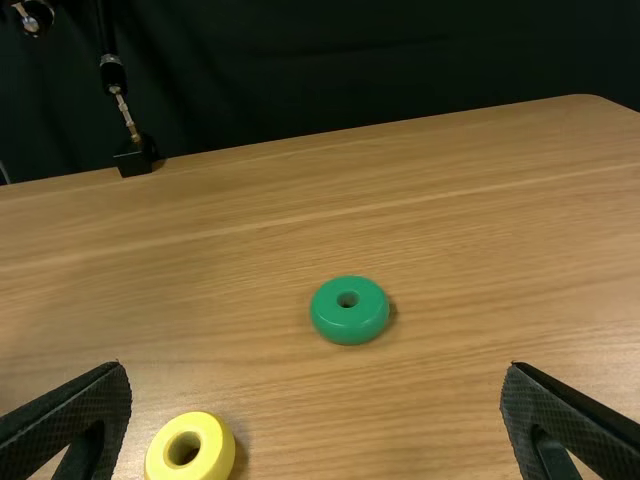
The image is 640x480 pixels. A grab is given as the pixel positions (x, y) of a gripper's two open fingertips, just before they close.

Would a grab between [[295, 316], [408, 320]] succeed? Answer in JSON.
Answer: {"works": true}

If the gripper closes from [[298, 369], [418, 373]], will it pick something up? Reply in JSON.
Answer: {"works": false, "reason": "misses"}

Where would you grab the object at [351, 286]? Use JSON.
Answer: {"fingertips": [[299, 320], [402, 310]]}

